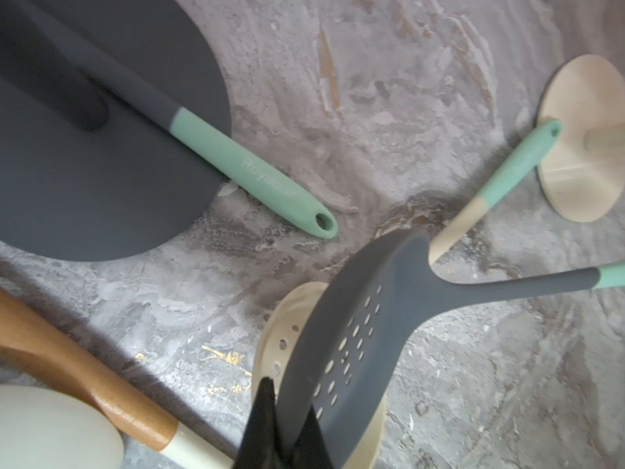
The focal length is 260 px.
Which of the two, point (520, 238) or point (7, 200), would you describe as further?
point (520, 238)

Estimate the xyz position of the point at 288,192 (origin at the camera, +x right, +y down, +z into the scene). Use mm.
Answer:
(-15, -22, 149)

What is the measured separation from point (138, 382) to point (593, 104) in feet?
1.35

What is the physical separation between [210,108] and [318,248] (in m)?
0.10

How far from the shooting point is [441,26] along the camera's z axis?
0.656 feet

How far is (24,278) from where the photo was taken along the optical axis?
0.12 m

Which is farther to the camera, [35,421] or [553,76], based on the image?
[553,76]

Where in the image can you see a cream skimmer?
(275, 344)

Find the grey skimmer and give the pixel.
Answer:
(365, 316)

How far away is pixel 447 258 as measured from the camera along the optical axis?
0.22m

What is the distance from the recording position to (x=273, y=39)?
0.507 feet

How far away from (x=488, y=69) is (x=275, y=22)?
17.0cm

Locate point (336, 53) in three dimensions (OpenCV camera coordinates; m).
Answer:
(0.014, -0.107, 0.170)

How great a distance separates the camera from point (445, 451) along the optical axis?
0.748 feet

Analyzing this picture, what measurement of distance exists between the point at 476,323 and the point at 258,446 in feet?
0.75

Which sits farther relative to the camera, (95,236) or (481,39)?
(481,39)

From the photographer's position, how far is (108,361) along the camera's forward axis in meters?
0.13

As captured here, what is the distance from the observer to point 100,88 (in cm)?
12.0

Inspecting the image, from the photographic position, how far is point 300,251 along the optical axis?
0.553ft
